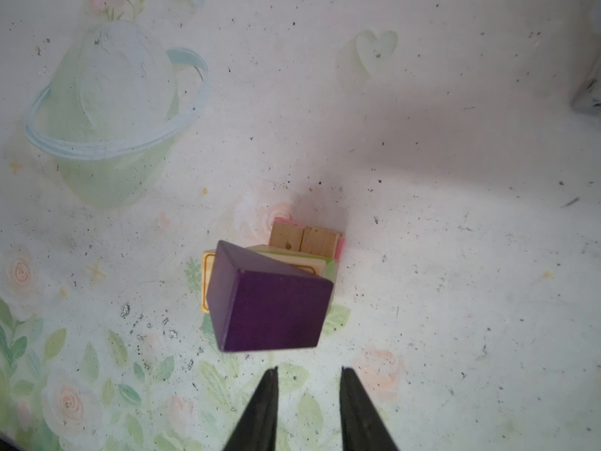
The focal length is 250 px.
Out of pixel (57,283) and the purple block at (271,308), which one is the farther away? pixel (57,283)
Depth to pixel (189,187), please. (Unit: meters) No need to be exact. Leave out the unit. 0.27
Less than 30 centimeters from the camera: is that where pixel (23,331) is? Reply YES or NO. NO
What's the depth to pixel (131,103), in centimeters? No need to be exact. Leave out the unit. 29
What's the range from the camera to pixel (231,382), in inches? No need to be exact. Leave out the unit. 10
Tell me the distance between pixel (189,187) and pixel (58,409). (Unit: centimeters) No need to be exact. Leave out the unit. 35
